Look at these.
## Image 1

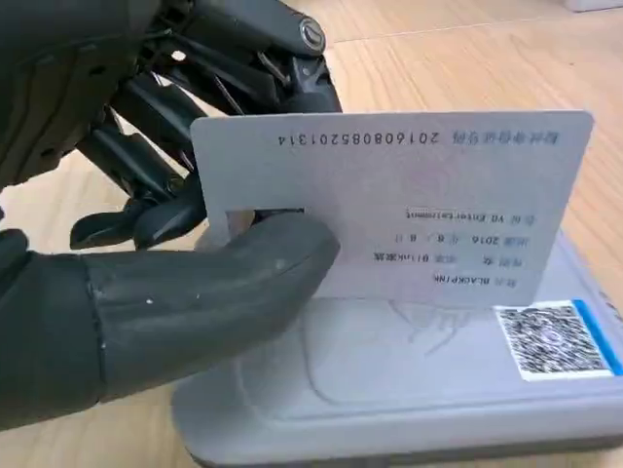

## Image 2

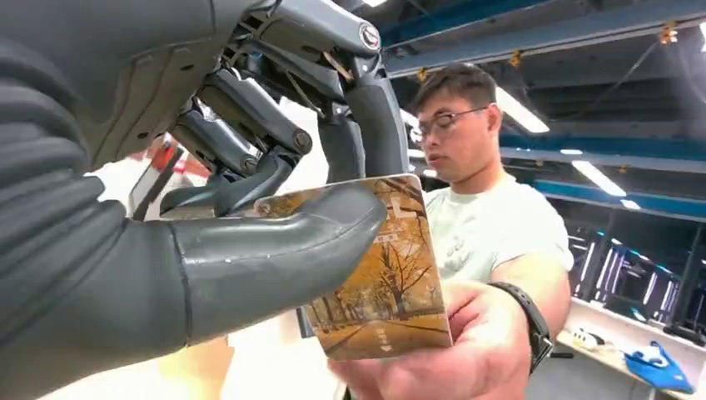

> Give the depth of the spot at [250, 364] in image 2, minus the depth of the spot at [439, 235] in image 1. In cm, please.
38.8cm
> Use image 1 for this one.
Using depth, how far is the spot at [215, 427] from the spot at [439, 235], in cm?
7.5cm
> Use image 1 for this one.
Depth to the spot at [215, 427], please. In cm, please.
10.3cm
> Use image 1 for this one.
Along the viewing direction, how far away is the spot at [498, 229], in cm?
10.6cm
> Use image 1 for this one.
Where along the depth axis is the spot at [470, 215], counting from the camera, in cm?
10.7cm
